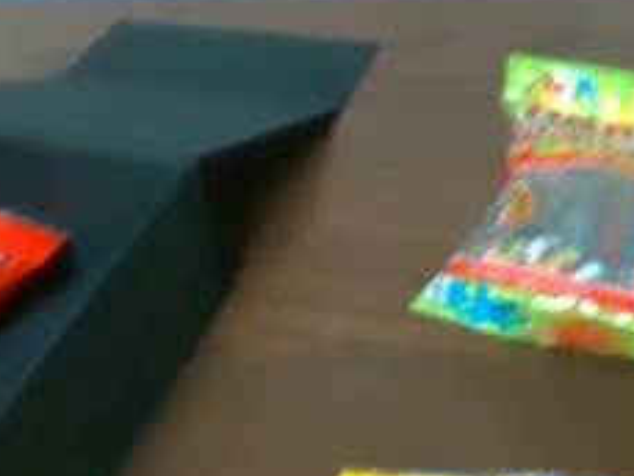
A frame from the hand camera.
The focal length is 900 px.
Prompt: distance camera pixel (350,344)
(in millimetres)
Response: It's 393mm away.

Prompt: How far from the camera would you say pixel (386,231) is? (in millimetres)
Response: It's roughly 448mm from the lens.

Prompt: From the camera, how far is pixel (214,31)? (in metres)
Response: Maybe 0.624m.

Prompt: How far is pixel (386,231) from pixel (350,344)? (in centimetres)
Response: Roughly 7.7cm.

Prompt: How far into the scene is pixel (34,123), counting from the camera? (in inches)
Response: Looks like 16.2in.

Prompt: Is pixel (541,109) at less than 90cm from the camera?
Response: yes

